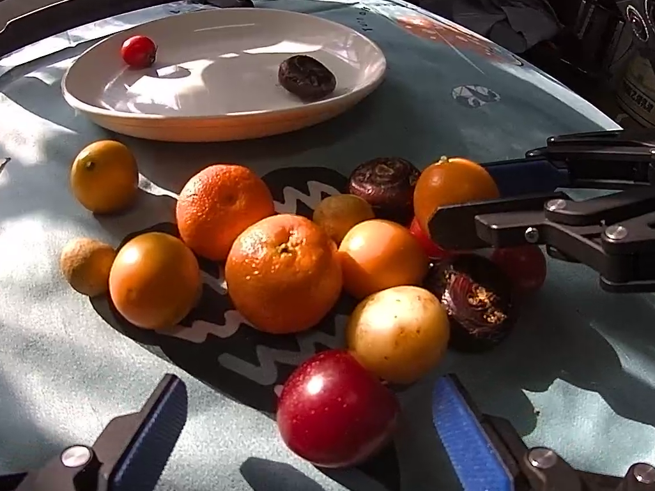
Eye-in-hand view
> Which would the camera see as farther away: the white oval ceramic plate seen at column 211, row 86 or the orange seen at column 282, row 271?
The white oval ceramic plate.
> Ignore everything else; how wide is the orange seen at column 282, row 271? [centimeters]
4 cm.
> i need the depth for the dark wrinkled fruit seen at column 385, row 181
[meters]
0.19 m.
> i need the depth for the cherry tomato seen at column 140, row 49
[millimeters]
280 mm.
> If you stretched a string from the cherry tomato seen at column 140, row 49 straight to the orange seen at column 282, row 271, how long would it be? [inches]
11 in.
